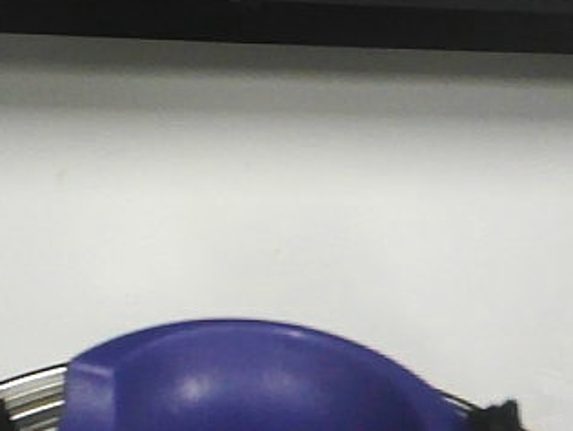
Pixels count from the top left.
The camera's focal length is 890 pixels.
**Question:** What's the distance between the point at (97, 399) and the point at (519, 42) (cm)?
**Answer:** 27.7 cm

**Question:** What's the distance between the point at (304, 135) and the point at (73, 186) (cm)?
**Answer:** 10.7 cm

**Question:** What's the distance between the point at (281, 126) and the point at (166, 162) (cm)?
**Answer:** 5.5 cm

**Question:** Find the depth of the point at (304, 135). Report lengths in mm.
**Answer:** 413 mm

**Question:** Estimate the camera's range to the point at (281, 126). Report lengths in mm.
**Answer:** 408 mm

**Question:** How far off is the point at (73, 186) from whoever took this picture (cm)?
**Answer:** 39.4 cm

